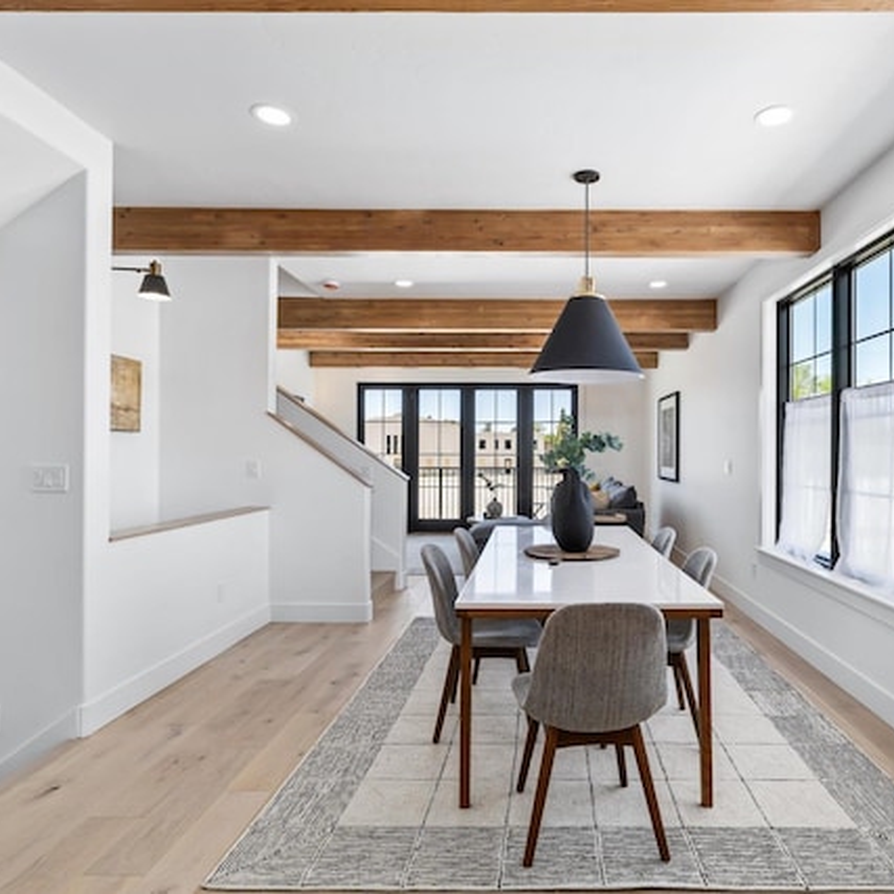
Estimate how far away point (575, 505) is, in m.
3.029
